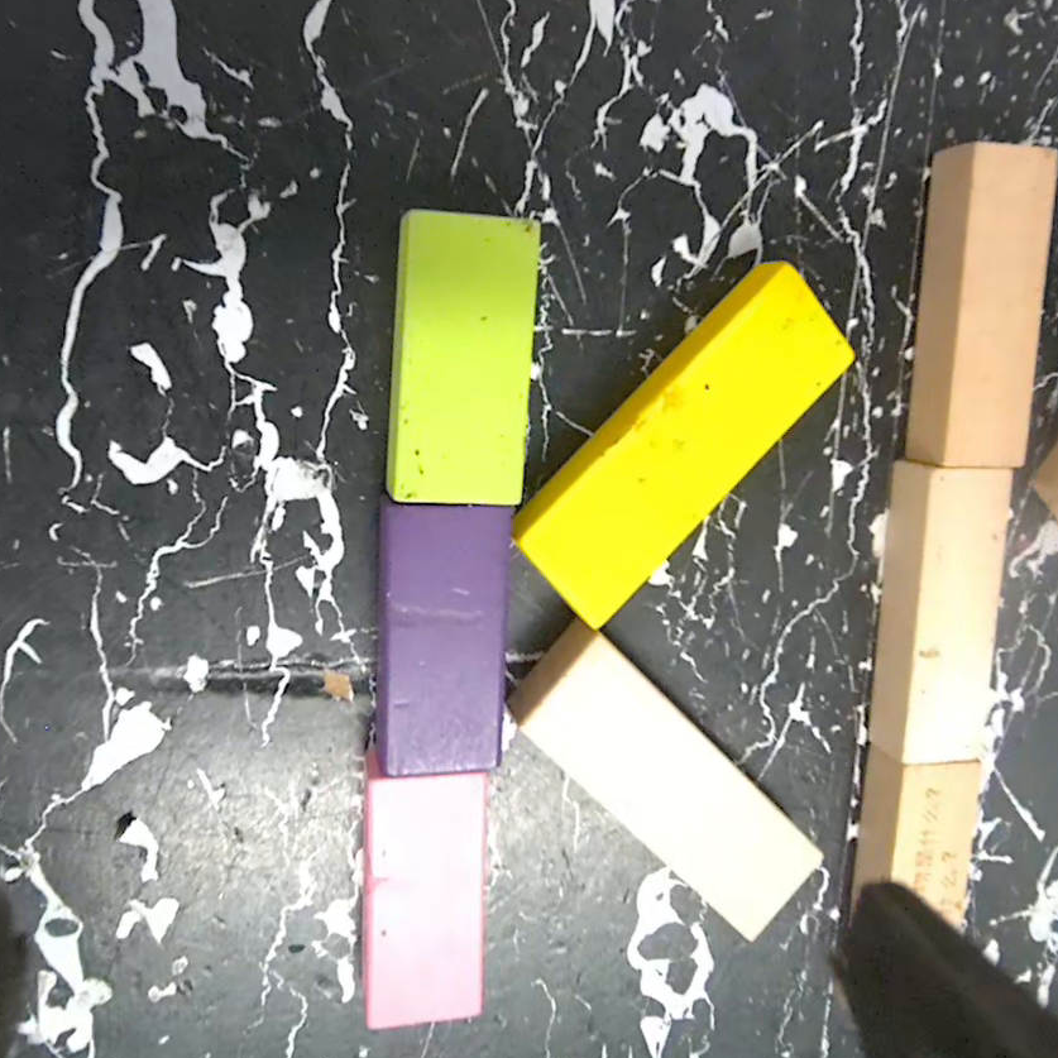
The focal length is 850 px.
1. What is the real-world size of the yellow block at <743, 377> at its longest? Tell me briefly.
Best guess, 9.0 cm.
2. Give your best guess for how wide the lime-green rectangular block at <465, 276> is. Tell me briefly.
The lime-green rectangular block at <465, 276>: about 3.1 cm.
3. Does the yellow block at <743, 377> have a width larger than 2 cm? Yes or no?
yes
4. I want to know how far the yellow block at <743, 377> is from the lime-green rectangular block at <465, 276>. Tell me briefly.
It's about 7.1 cm.
